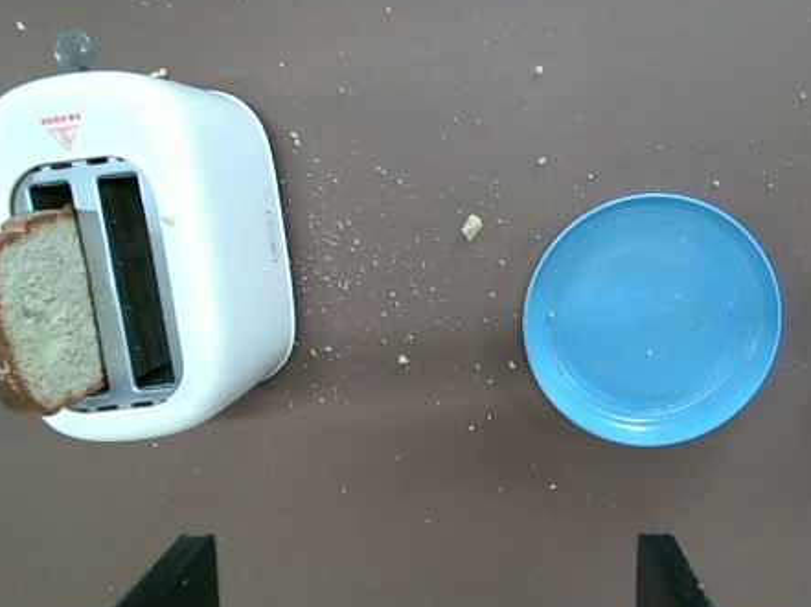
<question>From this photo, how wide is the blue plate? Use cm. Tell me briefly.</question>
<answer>roughly 19.7 cm</answer>
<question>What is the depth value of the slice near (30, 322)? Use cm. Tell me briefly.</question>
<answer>Roughly 37.1 cm.</answer>
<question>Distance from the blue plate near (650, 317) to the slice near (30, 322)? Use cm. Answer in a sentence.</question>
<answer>I'd say 41.8 cm.</answer>
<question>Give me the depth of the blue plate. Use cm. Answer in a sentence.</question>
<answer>The camera is 56.3 cm from the blue plate.</answer>
